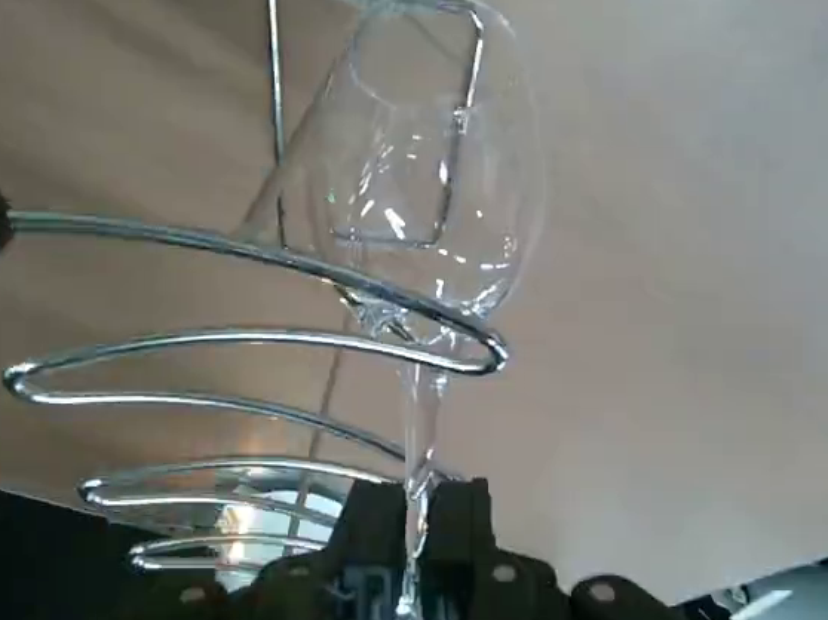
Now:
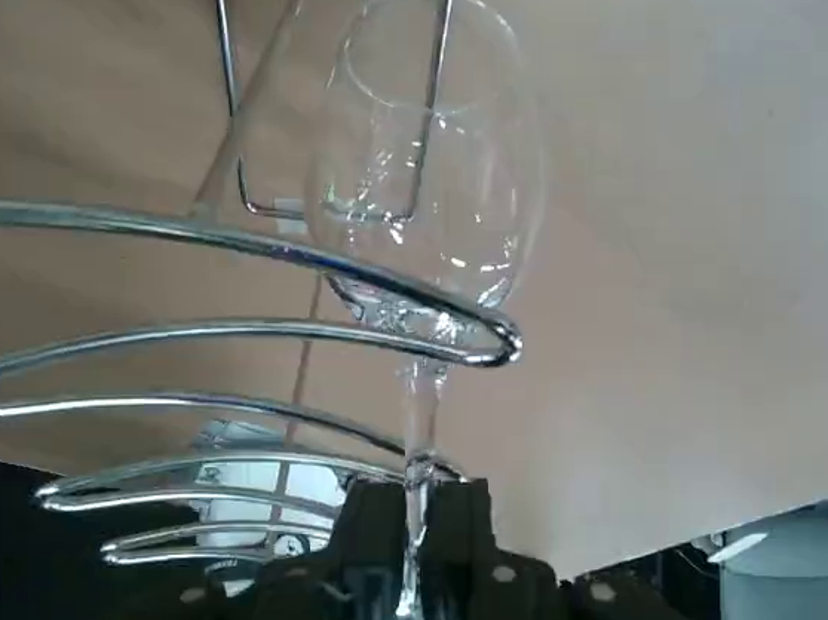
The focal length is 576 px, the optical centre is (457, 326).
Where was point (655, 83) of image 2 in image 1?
[664, 130]
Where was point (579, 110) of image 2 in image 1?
[594, 154]
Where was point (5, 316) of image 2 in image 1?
[51, 343]
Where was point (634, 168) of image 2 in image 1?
[646, 208]
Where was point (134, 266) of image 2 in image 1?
[176, 296]
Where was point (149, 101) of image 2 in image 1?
[203, 144]
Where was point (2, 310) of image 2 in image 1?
[49, 338]
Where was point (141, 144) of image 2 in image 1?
[193, 183]
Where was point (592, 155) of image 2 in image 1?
[607, 195]
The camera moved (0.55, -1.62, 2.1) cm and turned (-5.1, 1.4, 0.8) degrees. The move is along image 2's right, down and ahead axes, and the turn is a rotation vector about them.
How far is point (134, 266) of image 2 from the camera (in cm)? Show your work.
Same point in image 1: (176, 296)
Lens distortion: small
With the camera's turn undone = (176, 296) rotated by (5.1, -1.4, -0.8) degrees = (155, 248)
Shift in x = 155 - 134 = 21 px
Pixels from centre = 155 - 457 = -302 px
Depth = (focal length * move right - pixels from centre * move ahead) / shift = (576 * 0.55 - (-302) * 2.1) / 21 = (316.8 - (-634.2)) / 21 = 951 / 21 = 45.3 cm
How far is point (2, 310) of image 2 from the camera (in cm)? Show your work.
Same point in image 1: (49, 338)
Lens distortion: small
With the camera's turn undone = (49, 338) rotated by (5.1, -1.4, -0.8) degrees = (27, 292)
Shift in x = 27 - 2 = 25 px
Pixels from centre = 27 - 457 = -430 px
Depth = (focal length * move right - pixels from centre * move ahead) / shift = (576 * 0.55 - (-430) * 2.1) / 25 = (316.8 - (-903)) / 25 = 1219.8 / 25 = 48.8 cm
